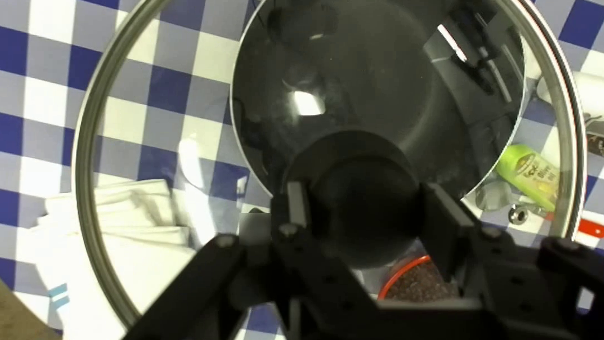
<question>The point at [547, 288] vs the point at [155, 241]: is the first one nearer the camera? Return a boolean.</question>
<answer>True</answer>
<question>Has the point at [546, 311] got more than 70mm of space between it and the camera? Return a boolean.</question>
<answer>True</answer>
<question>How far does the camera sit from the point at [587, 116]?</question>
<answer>449mm from the camera.</answer>
